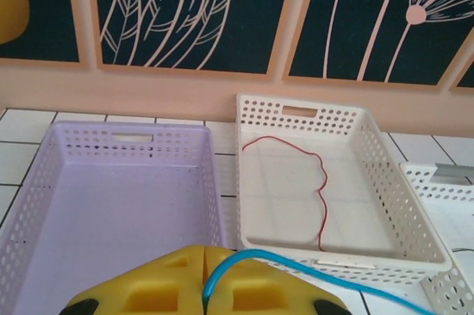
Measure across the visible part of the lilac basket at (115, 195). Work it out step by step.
Real size: about 25.5 cm
Edges: (3, 233), (226, 233)
Size in pixels = 226 - 3 = 223 px
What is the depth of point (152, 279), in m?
0.072
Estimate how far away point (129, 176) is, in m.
0.568
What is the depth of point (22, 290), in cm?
41.0
